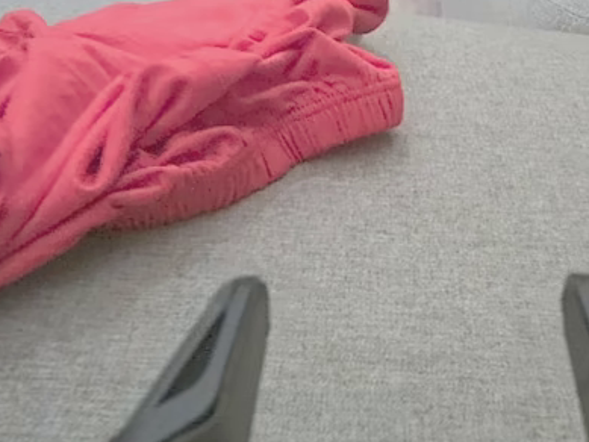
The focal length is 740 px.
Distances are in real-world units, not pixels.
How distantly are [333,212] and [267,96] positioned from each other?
0.046 m

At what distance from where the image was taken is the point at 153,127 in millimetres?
232

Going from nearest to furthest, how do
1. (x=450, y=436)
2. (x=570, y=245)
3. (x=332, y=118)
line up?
(x=450, y=436) < (x=570, y=245) < (x=332, y=118)

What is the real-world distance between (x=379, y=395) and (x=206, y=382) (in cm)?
11.0

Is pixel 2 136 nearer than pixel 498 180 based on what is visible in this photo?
Yes

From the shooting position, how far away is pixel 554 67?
1.196 feet

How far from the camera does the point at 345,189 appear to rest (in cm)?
25.9

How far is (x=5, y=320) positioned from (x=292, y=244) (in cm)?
8.2

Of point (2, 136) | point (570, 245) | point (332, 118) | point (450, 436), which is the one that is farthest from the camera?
point (332, 118)

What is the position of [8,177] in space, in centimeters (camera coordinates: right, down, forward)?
(-7.1, -1.1, 19.9)

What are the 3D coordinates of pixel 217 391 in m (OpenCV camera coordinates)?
(-0.008, 0.019, 0.085)

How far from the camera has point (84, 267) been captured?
224 mm

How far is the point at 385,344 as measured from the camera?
20.1 centimetres

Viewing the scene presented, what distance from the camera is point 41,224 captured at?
203 mm

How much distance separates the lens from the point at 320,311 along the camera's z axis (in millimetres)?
211

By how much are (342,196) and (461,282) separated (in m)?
0.055

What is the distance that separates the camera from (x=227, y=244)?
9.22 inches

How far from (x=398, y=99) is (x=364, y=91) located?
0.019 metres

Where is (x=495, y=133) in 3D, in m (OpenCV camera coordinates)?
(0.082, -0.036, 0.296)

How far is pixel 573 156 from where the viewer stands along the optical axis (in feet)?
0.922

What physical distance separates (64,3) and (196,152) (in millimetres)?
237

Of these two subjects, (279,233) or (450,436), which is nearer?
(450,436)

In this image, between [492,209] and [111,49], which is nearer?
[492,209]
